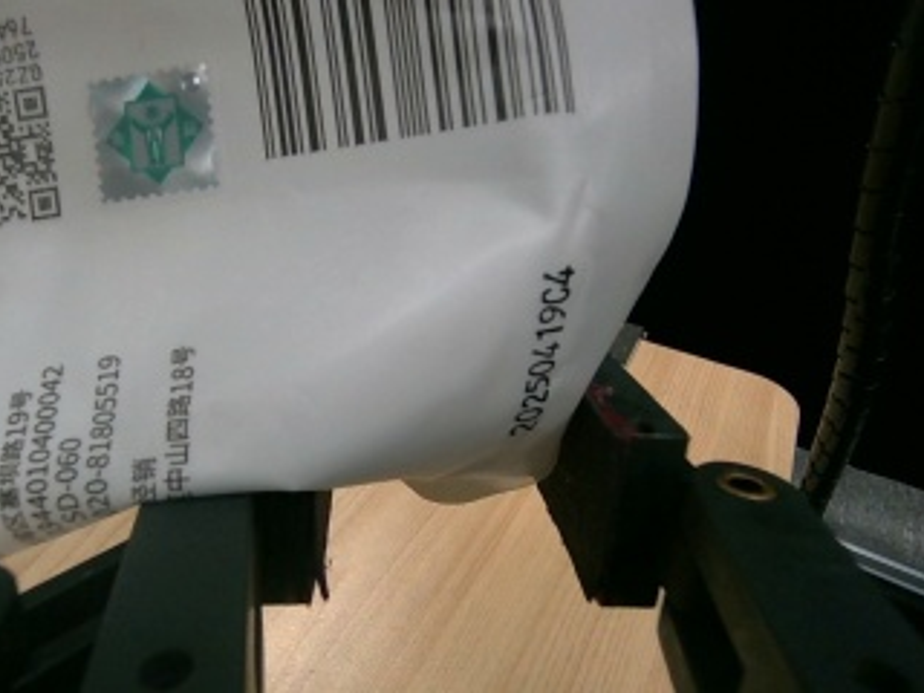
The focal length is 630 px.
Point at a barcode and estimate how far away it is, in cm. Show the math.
Position in the image: (382, 70)
Edges: (258, 79), (564, 39)
Apparent size = sqrt((564 - 258)**2 + (79 - 39)**2) = 309 px
Actual size ~ 2.9 cm
Distance = focal length * actual size / apparent size = 630 * 2.9 / 309 = 5.9 cm
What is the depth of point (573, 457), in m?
0.080
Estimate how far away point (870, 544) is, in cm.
97.4
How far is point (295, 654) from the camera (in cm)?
19.5
